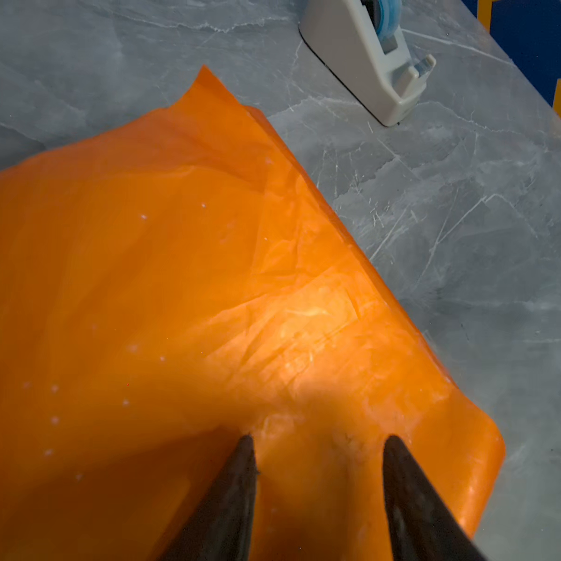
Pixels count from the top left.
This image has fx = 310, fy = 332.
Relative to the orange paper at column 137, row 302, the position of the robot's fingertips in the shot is lower.
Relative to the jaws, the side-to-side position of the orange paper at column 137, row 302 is 56 mm left.
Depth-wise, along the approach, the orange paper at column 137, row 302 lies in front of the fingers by 19 mm.
